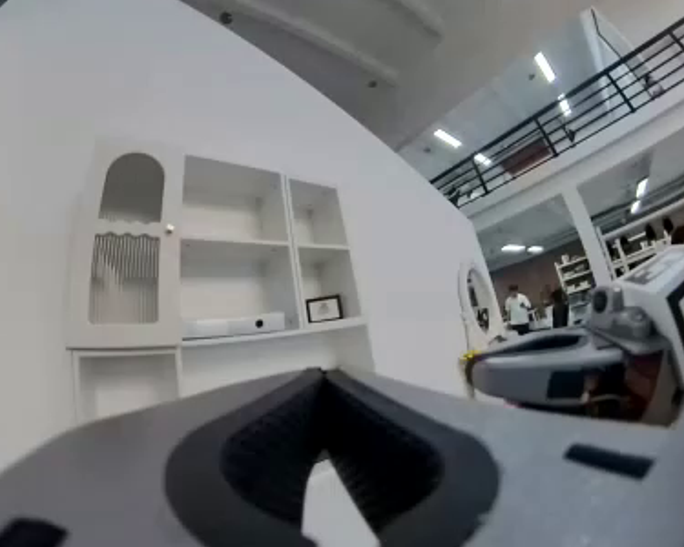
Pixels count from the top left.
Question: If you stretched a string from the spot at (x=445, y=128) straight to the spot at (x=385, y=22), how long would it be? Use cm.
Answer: About 273 cm

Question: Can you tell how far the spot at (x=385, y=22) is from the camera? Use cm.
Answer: About 392 cm

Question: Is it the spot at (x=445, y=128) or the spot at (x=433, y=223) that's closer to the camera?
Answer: The spot at (x=433, y=223)

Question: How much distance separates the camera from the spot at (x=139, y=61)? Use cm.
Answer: About 97 cm

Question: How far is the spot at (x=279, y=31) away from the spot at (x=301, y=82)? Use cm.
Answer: About 336 cm

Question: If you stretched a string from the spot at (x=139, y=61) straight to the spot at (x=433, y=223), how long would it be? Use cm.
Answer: About 235 cm

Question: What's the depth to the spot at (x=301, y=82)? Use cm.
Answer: About 177 cm

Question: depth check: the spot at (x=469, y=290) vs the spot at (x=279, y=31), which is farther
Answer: The spot at (x=279, y=31)

